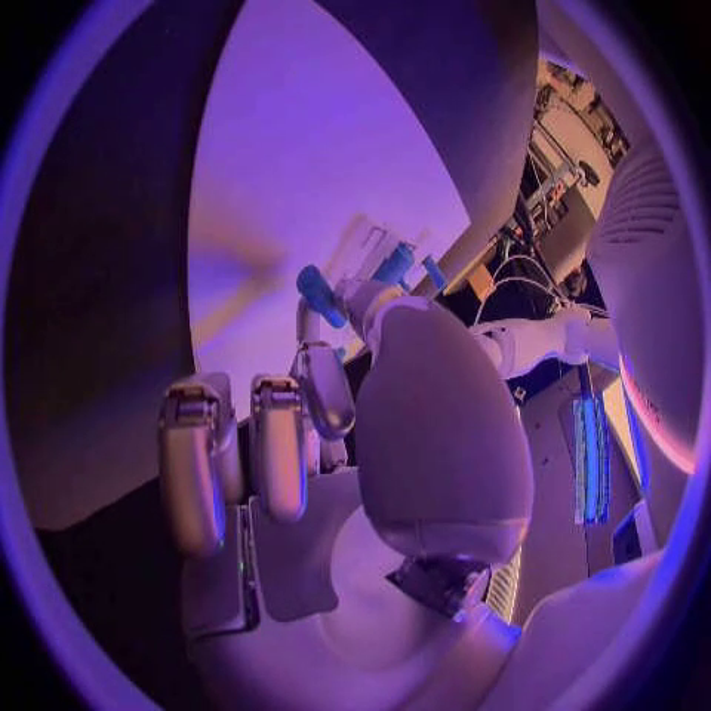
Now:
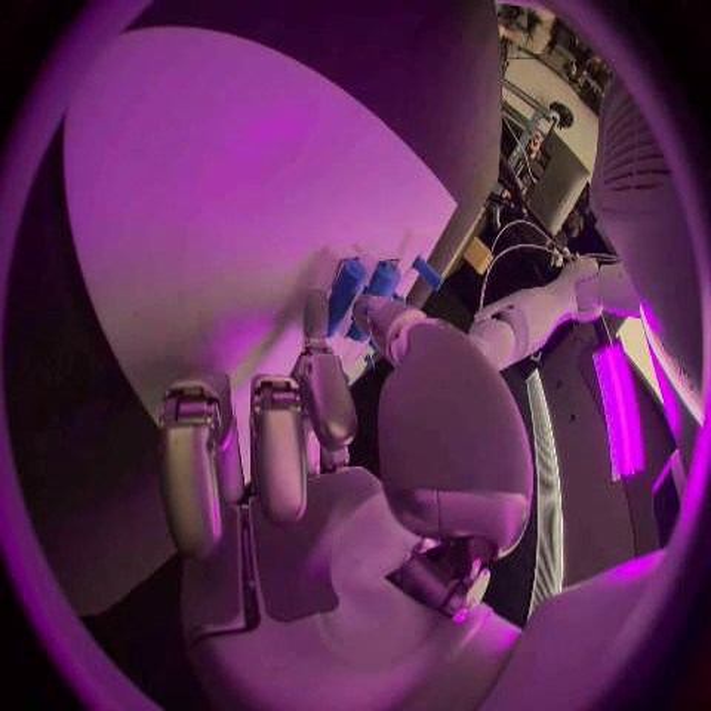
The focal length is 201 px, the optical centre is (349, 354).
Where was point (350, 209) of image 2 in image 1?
[388, 191]
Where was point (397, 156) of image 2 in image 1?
[431, 163]
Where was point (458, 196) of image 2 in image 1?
[473, 215]
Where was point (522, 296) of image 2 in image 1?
[515, 323]
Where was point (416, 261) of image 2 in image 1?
[427, 259]
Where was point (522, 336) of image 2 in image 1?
[508, 359]
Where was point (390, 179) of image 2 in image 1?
[421, 179]
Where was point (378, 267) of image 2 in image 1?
[399, 246]
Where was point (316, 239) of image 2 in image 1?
[359, 203]
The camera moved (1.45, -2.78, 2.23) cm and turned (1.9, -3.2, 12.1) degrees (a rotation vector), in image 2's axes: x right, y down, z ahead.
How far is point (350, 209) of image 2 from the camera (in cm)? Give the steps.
Same point in image 1: (388, 191)
Lens distortion: too large to triangulate
Estimated depth ≈ 10.5 cm
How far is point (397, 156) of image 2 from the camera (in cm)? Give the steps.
Same point in image 1: (431, 163)
Lens distortion: too large to triangulate
Estimated depth ≈ 10.3 cm
